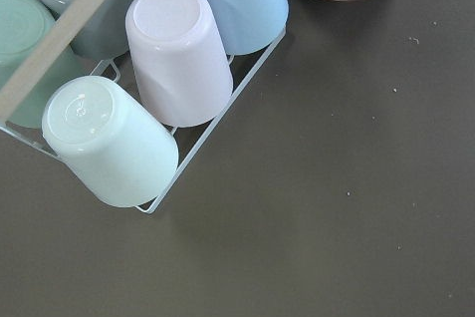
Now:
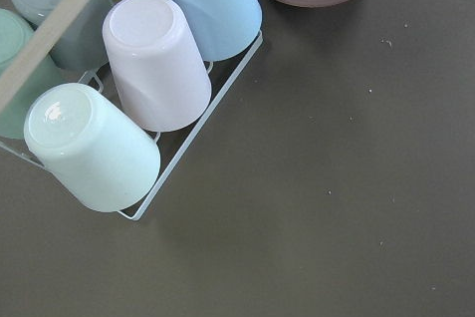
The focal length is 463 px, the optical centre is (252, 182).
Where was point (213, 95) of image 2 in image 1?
[234, 89]
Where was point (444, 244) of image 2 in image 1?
[463, 252]
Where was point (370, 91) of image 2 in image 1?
[395, 90]
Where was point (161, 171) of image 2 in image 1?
[178, 165]
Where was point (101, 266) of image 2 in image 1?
[113, 258]
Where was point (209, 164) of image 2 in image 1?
[226, 159]
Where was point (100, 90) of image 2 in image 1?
[116, 79]
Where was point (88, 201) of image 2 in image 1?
[104, 196]
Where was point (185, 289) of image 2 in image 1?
[197, 285]
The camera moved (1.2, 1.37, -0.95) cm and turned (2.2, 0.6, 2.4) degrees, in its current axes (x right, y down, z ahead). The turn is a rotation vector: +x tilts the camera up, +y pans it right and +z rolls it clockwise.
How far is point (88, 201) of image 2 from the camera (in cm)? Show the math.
Match in image 1: (104, 196)
Lens distortion: small
Without the rotation = (104, 196) rotated by (-2.2, -0.6, -2.4) degrees = (99, 220)
Parallax in y = 220 - 201 = 19 px
Pixels from centre = 220 - 182 = 38 px
Depth = (focal length * move down - pixels from centre * move ahead) / parallax = (463 * 1.37 - 38 * (-0.95)) / 19 = (634.31 - (-36.1)) / 19 = 670.41 / 19 = 35.3 cm
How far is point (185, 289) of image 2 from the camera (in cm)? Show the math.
Match in image 1: (197, 285)
Lens distortion: small
Without the rotation = (197, 285) rotated by (-2.2, -0.6, -2.4) degrees = (196, 306)
Parallax in y = 306 - 289 = 17 px
Pixels from centre = 306 - 182 = 124 px
Depth = (focal length * move down - pixels from centre * move ahead) / parallax = (463 * 1.37 - 124 * (-0.95)) / 17 = (634.31 - (-117.8)) / 17 = 752.11 / 17 = 44.2 cm
